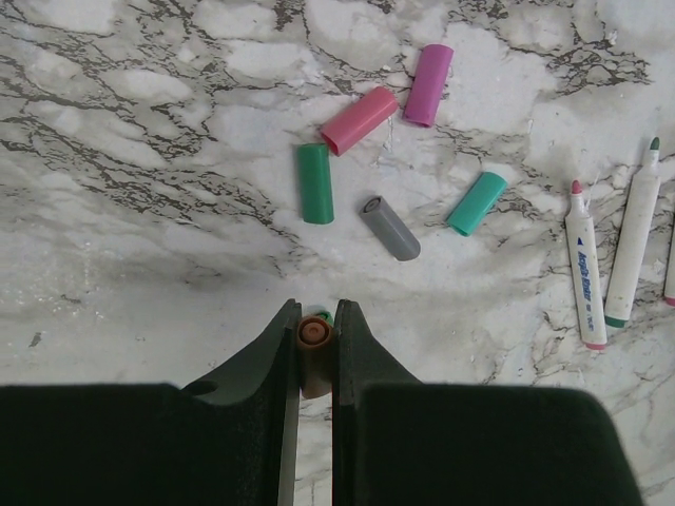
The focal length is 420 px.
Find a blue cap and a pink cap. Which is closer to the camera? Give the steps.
Blue cap: at (483, 194), depth ≈ 18.8 cm
Pink cap: at (364, 115), depth ≈ 15.9 cm
Comparison: 15.9 < 18.8
Answer: pink cap
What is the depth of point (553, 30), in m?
0.18
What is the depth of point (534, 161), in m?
0.20
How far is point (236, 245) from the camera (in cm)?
16.5
